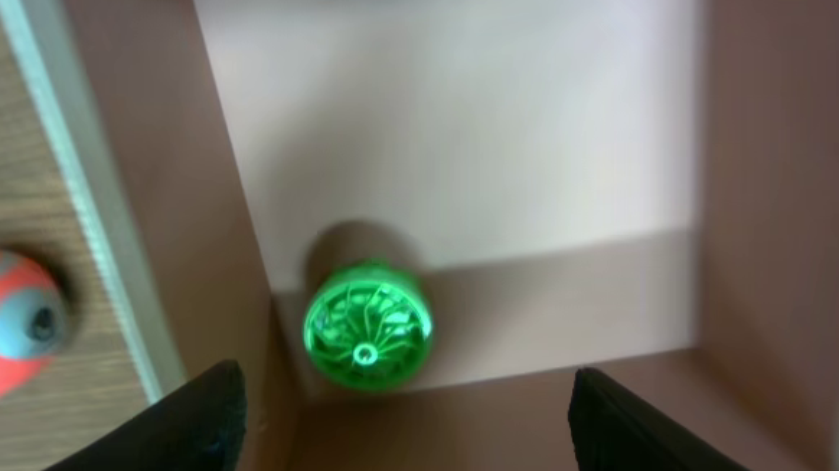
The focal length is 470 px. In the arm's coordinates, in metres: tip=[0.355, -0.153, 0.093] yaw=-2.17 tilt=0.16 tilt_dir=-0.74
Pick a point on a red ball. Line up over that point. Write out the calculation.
Red ball: pixel (7, 313)
Spot straight below the gripper: (403, 227)
Offset right in the picture: about -0.139 m
Offset up in the picture: about -0.020 m
Picture right, in the arm's axes = (cos(yaw), sin(yaw)) = (cos(-2.17), sin(-2.17)) = (-0.564, -0.826)
Picture up, in the arm's axes = (-sin(yaw), cos(yaw)) = (0.826, -0.564)
Move = offset right * picture right + offset up * picture up = -0.139 * (-0.564, -0.826) + (-0.020) * (0.826, -0.564) = (0.062, 0.126) m
Goal = tip + move = (0.355, -0.153) + (0.062, 0.126) = (0.417, -0.027) m
Length of the move = sqrt(0.062^2 + 0.126^2) = 0.140 m
Lined up before moving (within 0.02 m)? 0.140 >= 0.02, so no
